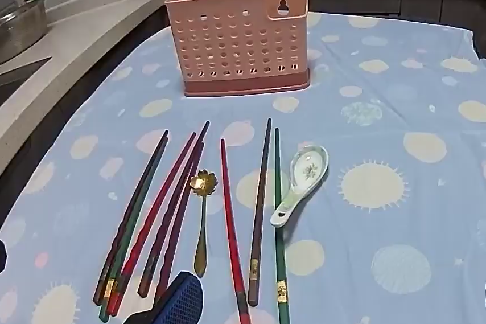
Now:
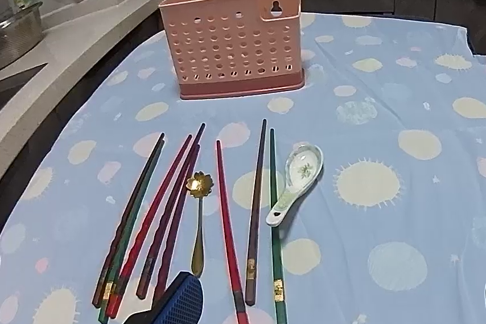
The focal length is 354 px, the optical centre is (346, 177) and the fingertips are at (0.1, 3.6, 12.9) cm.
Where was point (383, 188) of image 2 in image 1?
[388, 190]
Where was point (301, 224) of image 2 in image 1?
[305, 225]
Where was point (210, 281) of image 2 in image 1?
[213, 280]
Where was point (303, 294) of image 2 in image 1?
[306, 295]
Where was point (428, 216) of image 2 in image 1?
[433, 219]
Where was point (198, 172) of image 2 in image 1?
[202, 170]
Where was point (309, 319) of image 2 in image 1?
[312, 321]
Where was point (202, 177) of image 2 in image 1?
[206, 176]
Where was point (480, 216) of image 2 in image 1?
[484, 219]
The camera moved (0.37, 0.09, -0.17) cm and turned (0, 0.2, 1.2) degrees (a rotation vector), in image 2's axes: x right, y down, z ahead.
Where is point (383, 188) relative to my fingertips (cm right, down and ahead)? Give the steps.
Same point in image 1: (388, 190)
Lens distortion: small
Corrected for the turn = (388, 190) rotated by (0, -0.2, -1.2) degrees = (387, 189)
Disparity in x = 387 - 383 = 4 px, too small to triangulate
Depth ~ 34.3 cm
Right of the camera = (x - centre x) * depth / focal length = (383 - 346) * 34.3 / 354 = 3.6 cm
Down from the camera = (y - centre y) * depth / focal length = (188 - 177) * 34.3 / 354 = 1.1 cm
Offset = (right, down, depth) - fingertips = (3.6, 1.1, 34.3) - (0.1, 3.6, 12.9) = (3.5, -2.5, 21.4) cm
Would closing now pinch that exact spot? no
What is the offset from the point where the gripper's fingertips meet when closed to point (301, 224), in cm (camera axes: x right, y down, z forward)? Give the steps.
Same point in image 1: (305, 225)
Lens distortion: small
Corrected for the turn = (305, 225) rotated by (0, -0.2, -1.2) degrees = (305, 226)
Disparity in x = 305 - 301 = 4 px, too small to triangulate
Depth ~ 31.1 cm
Right of the camera = (x - centre x) * depth / focal length = (301 - 346) * 31.1 / 354 = -4.0 cm
Down from the camera = (y - centre y) * depth / focal length = (224 - 177) * 31.1 / 354 = 4.1 cm
Offset = (right, down, depth) - fingertips = (-4.0, 4.1, 31.1) - (0.1, 3.6, 12.9) = (-4.1, 0.5, 18.2) cm
Would closing now pinch that exact spot? no
